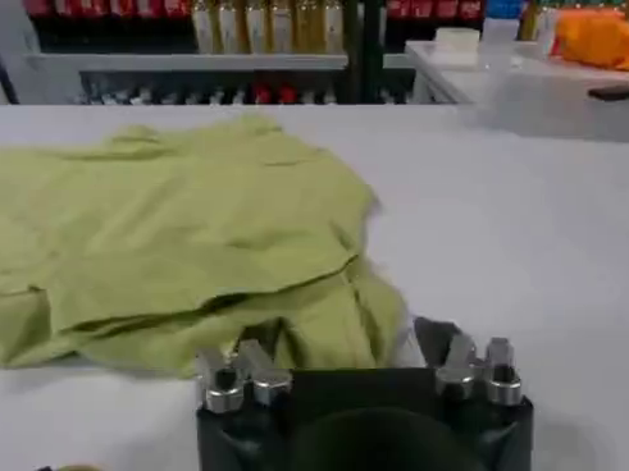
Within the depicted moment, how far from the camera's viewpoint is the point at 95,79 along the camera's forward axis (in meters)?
1.40

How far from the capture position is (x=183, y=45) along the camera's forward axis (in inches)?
48.12

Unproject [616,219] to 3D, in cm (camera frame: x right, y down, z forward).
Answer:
(25.0, -1.3, 33.4)

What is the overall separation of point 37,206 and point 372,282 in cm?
26.7

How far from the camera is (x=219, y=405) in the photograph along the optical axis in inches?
5.03

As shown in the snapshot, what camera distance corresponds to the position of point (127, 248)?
29.1 centimetres

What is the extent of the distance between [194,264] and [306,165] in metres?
0.18

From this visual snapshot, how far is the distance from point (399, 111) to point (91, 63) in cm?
125.0

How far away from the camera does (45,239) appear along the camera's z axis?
301 millimetres

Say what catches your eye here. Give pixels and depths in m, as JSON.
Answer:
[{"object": "T-shirt", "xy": [156, 218], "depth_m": 0.328}]

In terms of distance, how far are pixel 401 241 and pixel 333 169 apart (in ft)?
0.39

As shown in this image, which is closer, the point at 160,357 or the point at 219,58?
the point at 160,357

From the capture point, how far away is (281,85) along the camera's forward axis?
132.8cm

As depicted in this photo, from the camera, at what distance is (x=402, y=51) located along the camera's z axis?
1.20 m

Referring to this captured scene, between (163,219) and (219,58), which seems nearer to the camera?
(163,219)

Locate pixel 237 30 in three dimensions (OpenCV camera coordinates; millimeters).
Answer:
(-212, -571, 1200)

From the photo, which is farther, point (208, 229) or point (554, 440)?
point (208, 229)

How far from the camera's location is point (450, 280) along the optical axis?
0.27 metres
